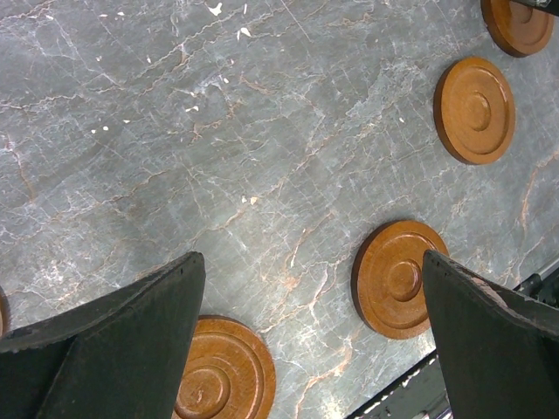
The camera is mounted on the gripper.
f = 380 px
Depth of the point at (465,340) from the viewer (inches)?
3.9 inches.
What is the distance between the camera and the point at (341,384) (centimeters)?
32.5 centimeters.
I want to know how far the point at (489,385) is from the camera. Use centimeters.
8.5 centimeters.
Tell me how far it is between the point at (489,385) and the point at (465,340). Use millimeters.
15 millimeters.
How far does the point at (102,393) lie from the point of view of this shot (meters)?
0.081 meters.
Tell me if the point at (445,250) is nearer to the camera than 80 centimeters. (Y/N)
Y.
